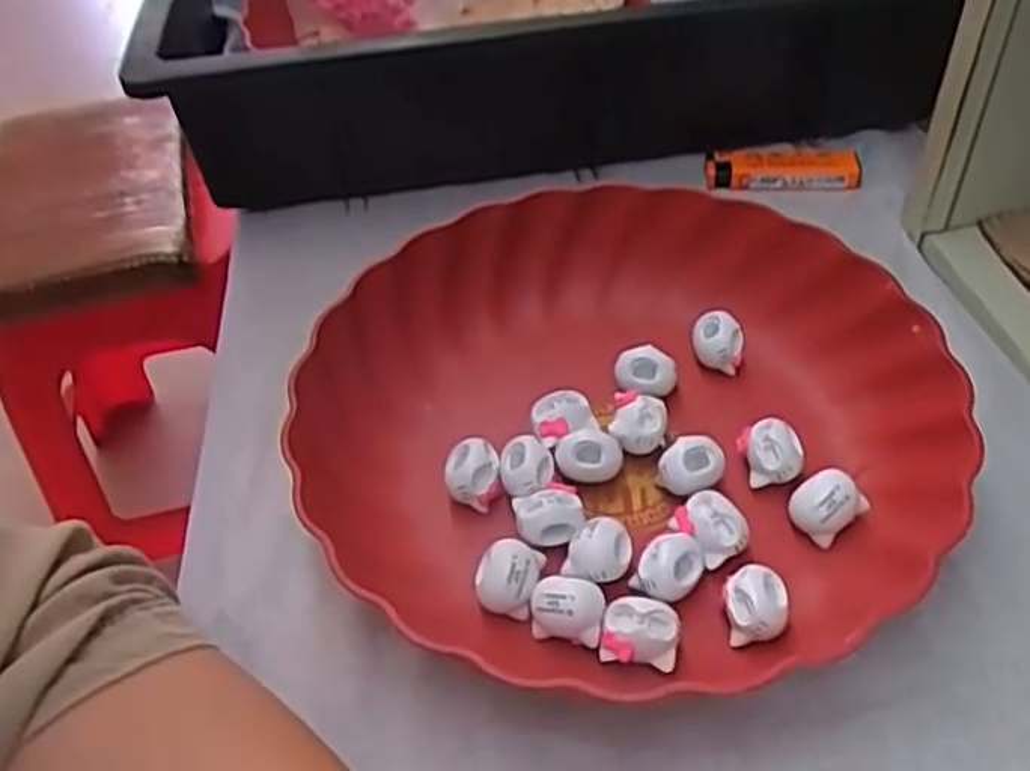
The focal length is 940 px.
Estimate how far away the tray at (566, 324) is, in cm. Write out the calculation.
Opposite edges: (281, 438), (983, 438)
Real size ≈ 28.0 cm
Apparent size = 983 - 281 = 702 px
Depth = focal length * real size / apparent size = 940 * 28.0 / 702 = 37.5 cm
